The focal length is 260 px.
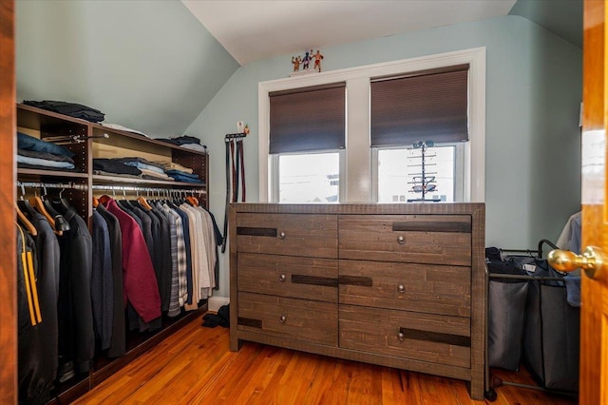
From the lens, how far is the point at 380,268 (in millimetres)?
1475

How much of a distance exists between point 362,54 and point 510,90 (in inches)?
43.2

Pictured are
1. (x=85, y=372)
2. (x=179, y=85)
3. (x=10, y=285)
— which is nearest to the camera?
(x=10, y=285)

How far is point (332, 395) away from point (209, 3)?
248 cm

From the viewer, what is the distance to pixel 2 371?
52cm

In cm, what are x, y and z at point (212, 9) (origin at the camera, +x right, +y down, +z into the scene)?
(-62, -130, 176)

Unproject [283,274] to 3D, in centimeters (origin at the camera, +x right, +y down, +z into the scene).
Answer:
(-13, 46, 165)

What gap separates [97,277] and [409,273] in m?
1.73

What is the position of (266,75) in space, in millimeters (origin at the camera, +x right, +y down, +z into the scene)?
(-343, -1159, 2375)

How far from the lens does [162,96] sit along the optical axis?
209 centimetres

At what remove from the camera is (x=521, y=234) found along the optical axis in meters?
1.83

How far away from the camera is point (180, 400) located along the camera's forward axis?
137 cm

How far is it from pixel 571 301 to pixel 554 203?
31.3 inches

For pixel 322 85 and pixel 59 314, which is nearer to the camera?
pixel 59 314

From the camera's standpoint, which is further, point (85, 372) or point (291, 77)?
point (291, 77)

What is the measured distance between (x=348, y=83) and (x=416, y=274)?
5.15ft

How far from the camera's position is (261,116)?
238 centimetres

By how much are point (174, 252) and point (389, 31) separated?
2.33 metres

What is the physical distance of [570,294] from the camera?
50.0 inches

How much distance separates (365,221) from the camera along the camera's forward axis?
4.90 feet

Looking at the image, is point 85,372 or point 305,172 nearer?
point 85,372

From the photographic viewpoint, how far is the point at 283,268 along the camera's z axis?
5.43ft

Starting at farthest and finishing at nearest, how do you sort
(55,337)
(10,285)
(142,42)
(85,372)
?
(142,42) > (85,372) > (55,337) > (10,285)
